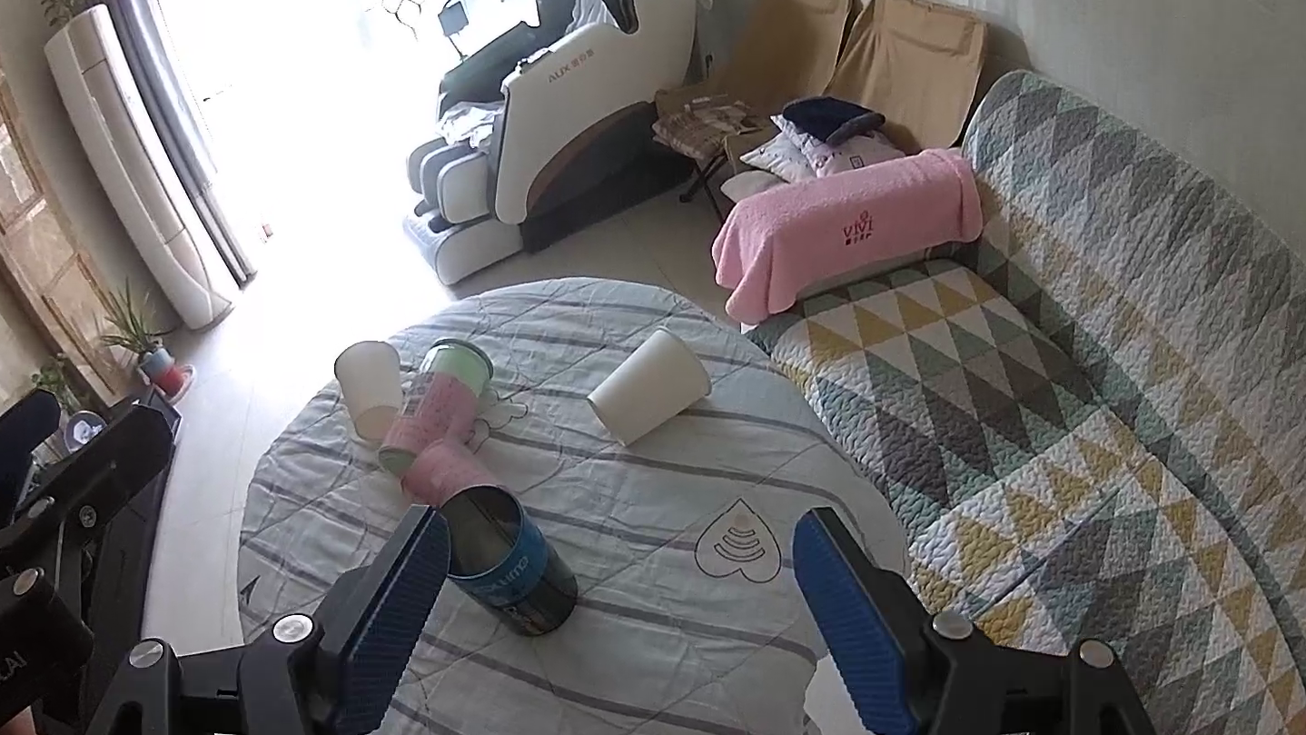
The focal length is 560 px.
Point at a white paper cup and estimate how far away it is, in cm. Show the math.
Position in the image: (661, 378)
Opposite edges: (609, 432), (692, 352)
Span in the image = √((692 - 609)² + (432 - 352)²) = 115 px
Actual span ≈ 9.2 cm
Depth = focal length · actual span / span in the image = 560 · 9.2 / 115 = 44.8 cm
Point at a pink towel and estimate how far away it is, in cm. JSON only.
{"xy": [787, 239], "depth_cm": 95.5}
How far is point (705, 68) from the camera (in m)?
2.332
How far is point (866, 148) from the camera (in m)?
1.260
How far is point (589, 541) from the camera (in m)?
0.414
